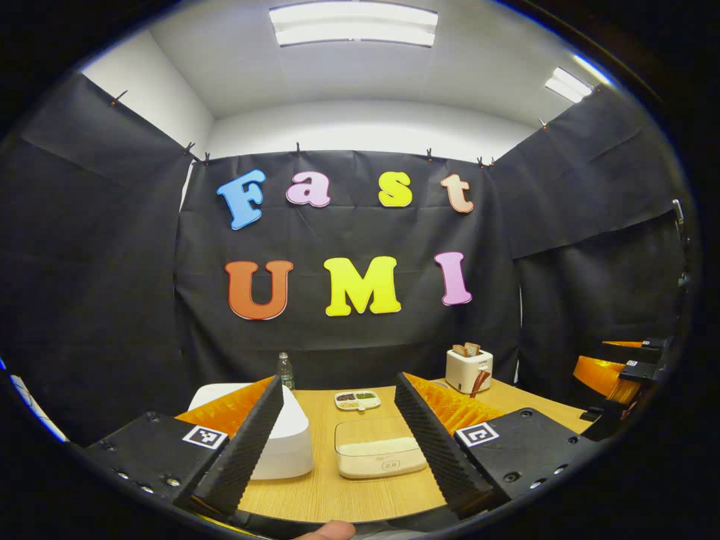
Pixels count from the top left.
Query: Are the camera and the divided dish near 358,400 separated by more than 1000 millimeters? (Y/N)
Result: N
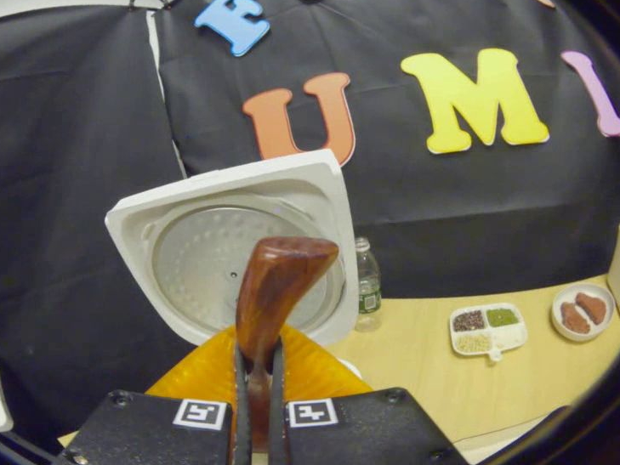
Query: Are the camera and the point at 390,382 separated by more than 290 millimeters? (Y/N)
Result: Y
